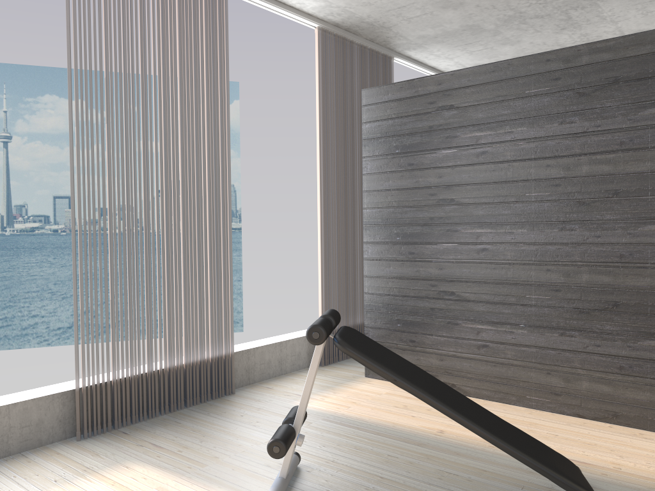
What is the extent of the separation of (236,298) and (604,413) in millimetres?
31056

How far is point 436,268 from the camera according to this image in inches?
151

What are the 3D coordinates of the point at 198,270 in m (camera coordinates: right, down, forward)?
(-0.83, 0.16, 3.64)

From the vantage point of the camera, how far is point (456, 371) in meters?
3.78

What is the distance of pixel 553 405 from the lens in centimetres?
338

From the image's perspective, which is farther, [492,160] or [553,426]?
[492,160]

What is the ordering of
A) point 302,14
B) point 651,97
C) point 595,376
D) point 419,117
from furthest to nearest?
point 302,14 > point 419,117 > point 595,376 > point 651,97

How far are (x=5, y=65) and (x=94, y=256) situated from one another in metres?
31.4

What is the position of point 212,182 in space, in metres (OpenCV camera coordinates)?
(-0.75, -0.41, 3.71)

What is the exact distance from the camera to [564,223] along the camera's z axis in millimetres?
3307

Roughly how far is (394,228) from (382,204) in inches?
8.0

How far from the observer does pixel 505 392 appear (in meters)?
3.57

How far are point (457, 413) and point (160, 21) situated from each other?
9.23 ft

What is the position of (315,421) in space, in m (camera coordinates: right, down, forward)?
(-0.07, 1.02, 3.28)

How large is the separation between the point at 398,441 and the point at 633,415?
132 centimetres

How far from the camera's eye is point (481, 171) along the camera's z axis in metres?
3.62

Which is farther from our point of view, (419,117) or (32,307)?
(32,307)

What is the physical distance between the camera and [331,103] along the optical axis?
465 centimetres

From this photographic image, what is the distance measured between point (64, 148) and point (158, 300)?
1182 inches

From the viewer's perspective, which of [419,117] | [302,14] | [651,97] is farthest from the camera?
[302,14]

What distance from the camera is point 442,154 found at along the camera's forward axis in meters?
3.79

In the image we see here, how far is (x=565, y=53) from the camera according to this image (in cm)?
327

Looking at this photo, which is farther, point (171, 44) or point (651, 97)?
point (171, 44)
